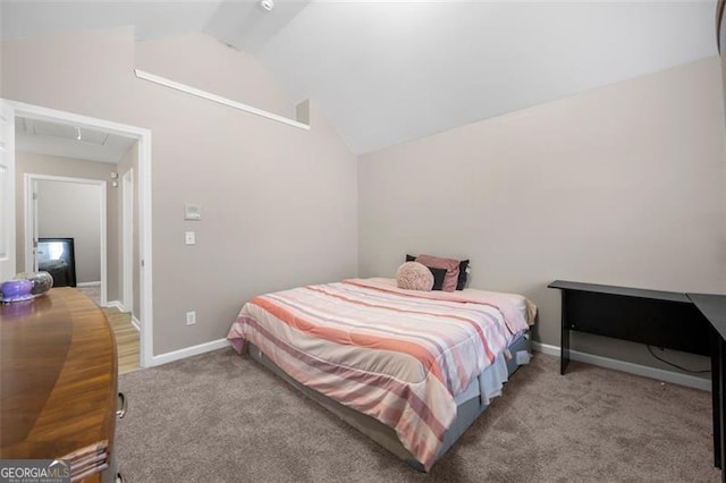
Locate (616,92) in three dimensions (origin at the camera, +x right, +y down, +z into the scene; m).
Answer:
(2.12, -1.24, 2.46)

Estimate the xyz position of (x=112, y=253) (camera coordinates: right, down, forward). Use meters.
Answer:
(-3.90, 0.19, 4.59)

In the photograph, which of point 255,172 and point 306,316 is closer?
point 306,316

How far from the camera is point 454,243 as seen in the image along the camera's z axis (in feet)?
11.3

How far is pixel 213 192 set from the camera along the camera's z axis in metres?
2.97

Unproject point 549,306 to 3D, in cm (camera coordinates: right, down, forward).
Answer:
(178, 62, 281)

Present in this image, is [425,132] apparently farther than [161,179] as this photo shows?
Yes

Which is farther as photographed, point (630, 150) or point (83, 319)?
point (630, 150)

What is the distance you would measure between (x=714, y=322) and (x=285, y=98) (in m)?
4.30

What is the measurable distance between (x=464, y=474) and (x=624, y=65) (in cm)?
311

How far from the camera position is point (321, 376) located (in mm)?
1864

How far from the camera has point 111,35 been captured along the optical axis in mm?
2402

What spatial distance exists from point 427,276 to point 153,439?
2.45 metres

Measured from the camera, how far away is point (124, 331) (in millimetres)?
3502

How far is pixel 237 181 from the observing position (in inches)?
123

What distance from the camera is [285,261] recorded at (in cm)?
358

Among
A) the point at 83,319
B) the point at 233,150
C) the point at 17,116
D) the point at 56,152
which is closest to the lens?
the point at 83,319

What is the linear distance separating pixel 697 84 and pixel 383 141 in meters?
2.87

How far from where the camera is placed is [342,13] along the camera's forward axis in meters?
2.69

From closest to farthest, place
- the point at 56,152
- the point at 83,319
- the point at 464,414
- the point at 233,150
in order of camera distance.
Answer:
the point at 83,319
the point at 464,414
the point at 233,150
the point at 56,152

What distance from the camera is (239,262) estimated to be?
317 cm

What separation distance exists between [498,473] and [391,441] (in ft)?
1.71

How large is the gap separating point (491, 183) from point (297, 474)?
299 centimetres
